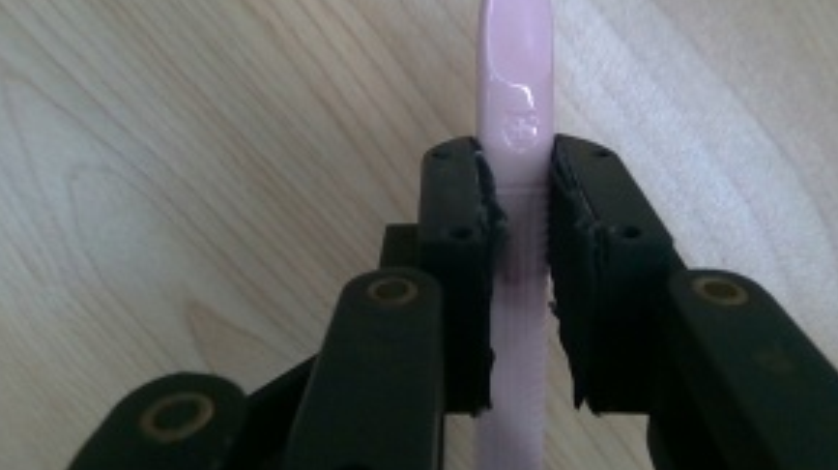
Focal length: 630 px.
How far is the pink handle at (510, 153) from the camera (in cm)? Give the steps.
Actual span: about 1.0 cm
Endpoints: (482, 153), (549, 154)
Apparent span = sqrt((549 - 482)^2 + (154 - 153)^2) = 67 px
Depth = focal length * actual span / apparent span = 630 * 1.0 / 67 = 9.4 cm
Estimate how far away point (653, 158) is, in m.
0.151
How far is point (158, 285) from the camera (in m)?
0.152
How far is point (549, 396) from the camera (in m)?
0.153
